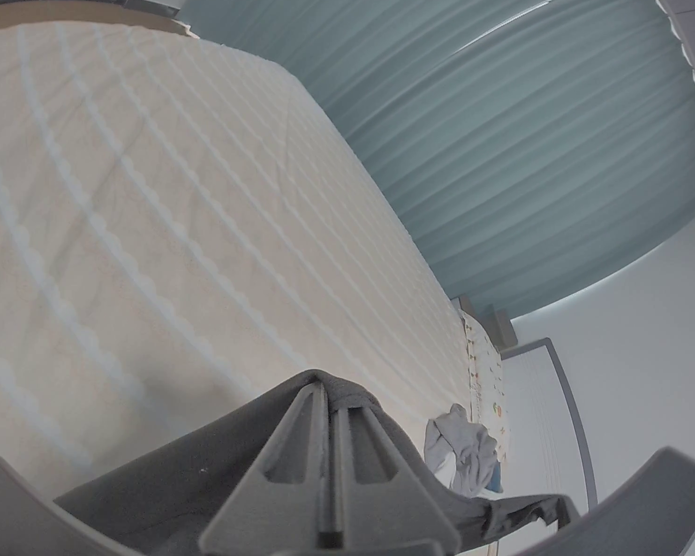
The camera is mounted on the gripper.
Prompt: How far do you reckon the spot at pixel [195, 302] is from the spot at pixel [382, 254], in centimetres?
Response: 59.4 centimeters

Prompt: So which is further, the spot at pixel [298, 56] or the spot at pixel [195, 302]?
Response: the spot at pixel [298, 56]

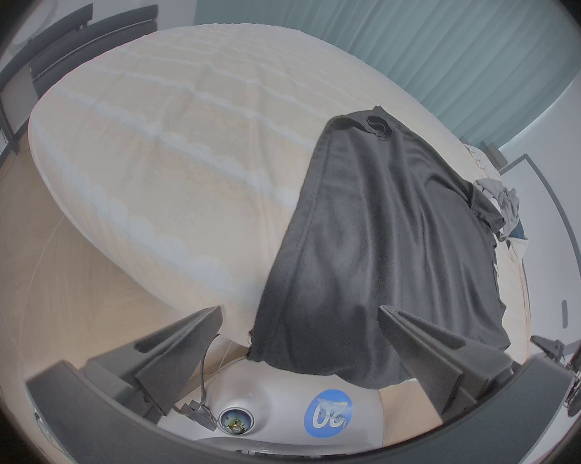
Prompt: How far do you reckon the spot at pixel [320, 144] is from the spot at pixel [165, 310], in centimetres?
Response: 20.3 centimeters

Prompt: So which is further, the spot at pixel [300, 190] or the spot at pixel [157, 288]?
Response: the spot at pixel [300, 190]

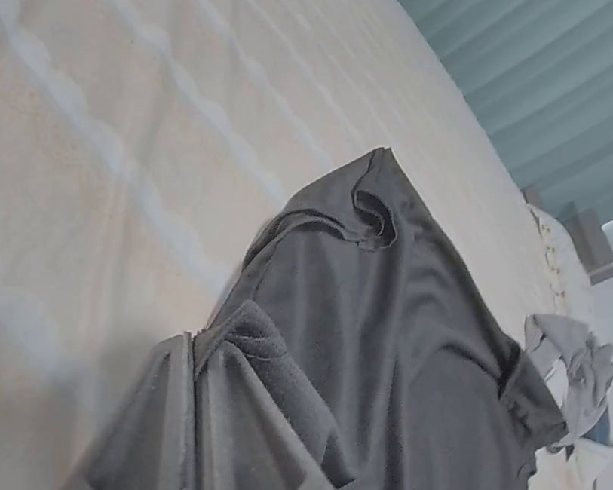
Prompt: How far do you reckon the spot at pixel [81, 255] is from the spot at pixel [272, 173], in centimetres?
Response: 13.7 centimeters

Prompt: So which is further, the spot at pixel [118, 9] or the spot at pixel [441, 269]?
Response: the spot at pixel [441, 269]

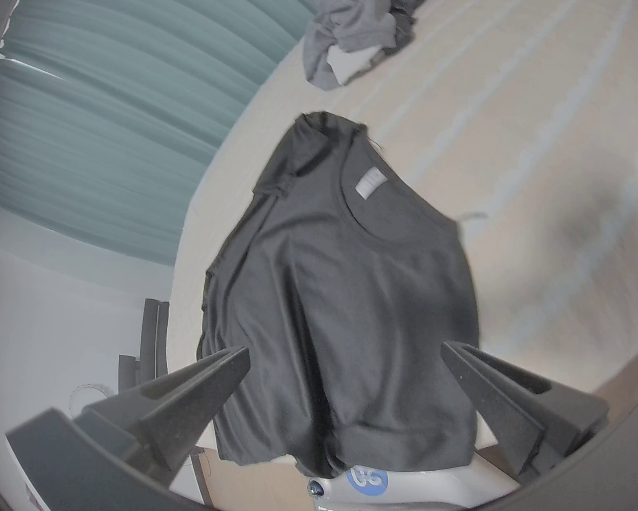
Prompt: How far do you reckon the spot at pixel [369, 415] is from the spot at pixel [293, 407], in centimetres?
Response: 9.9 centimeters

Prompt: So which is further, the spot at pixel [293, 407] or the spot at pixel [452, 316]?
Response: the spot at pixel [293, 407]

